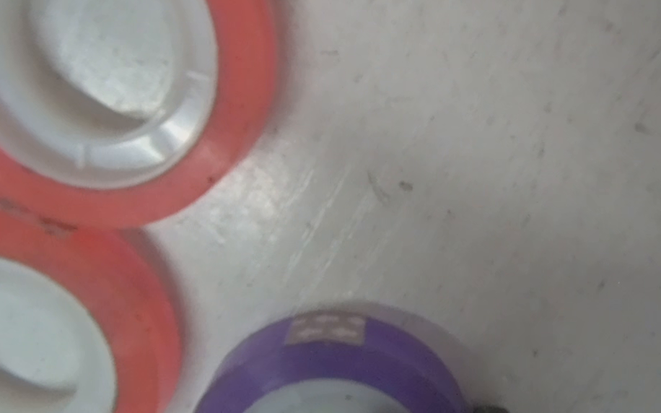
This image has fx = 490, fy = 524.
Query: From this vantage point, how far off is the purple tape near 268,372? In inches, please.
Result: 3.4 in
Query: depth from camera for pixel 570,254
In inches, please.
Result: 3.3 in
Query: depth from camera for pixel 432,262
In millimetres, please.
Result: 86 mm
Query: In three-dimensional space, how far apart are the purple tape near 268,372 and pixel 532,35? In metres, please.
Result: 0.068 m
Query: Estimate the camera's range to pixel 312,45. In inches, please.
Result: 2.9 in
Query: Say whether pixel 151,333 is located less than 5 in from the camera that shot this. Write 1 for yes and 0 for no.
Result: 1
